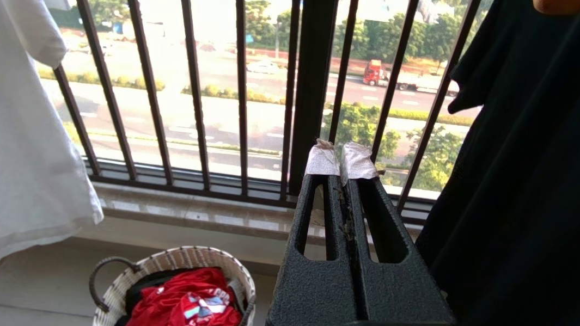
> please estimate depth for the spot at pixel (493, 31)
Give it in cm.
Somewhere near 46.6cm.
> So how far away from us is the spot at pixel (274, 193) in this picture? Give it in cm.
It's 118.1cm away.
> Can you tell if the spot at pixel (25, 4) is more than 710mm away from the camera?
no
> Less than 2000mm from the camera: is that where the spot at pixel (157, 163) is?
yes
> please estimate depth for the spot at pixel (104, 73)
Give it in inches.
The spot at pixel (104, 73) sits about 40.8in away.
